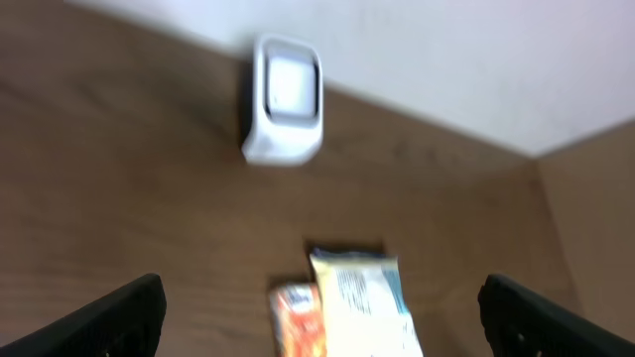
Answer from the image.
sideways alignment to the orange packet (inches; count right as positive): -1.0
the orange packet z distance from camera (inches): 13.6
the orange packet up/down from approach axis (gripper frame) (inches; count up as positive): -7.9
